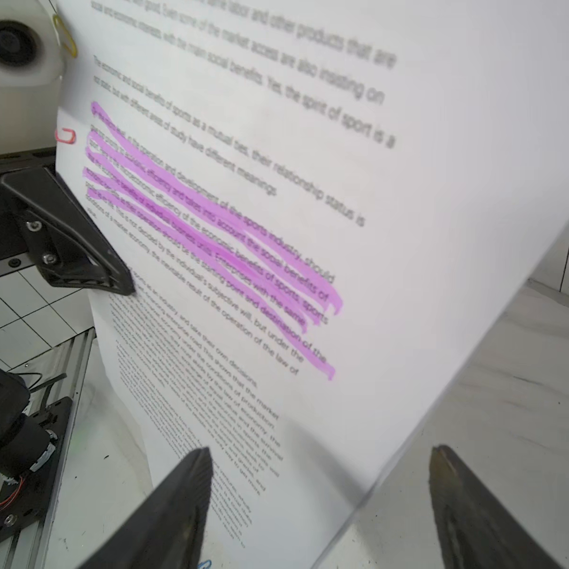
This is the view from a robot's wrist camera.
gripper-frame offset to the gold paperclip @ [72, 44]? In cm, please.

10.8 to the left; 11.3 up; 10.4 forward

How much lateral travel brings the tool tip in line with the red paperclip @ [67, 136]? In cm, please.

12.9 to the left

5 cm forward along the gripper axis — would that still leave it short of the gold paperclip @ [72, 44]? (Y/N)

Y.

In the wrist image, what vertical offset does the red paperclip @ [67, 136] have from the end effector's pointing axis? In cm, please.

7.8 up

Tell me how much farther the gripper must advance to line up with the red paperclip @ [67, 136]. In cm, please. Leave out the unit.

11.4

